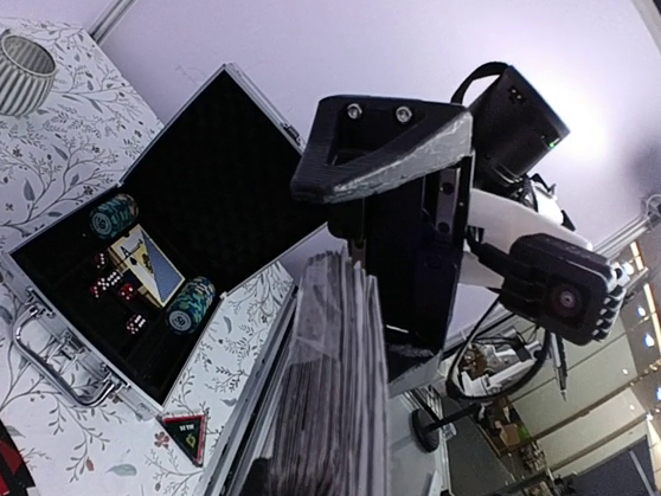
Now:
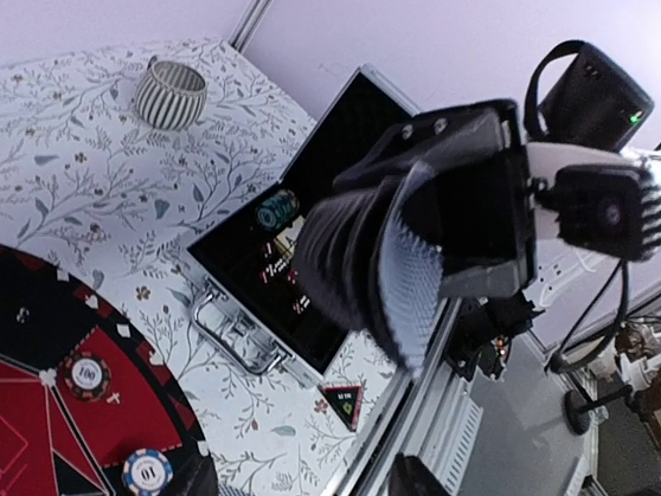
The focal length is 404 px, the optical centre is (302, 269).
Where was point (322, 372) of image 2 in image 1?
[161, 401]
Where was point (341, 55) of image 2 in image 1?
[202, 59]
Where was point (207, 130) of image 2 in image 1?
[49, 121]
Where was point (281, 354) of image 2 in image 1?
[114, 381]
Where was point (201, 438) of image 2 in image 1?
[31, 484]
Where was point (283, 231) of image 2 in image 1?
[119, 240]
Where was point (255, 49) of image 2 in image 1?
[113, 43]
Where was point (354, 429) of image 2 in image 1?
[200, 463]
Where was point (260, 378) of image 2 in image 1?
[91, 409]
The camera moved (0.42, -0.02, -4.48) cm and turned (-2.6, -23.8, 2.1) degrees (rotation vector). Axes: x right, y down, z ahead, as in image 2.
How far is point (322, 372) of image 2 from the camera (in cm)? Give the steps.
Same point in image 1: (161, 401)
Lens distortion: too large to triangulate
Depth by eye ≈ 41.9 cm
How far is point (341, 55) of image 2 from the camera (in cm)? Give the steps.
Same point in image 1: (202, 59)
Lens distortion: too large to triangulate
Depth by eye ≈ 75.5 cm
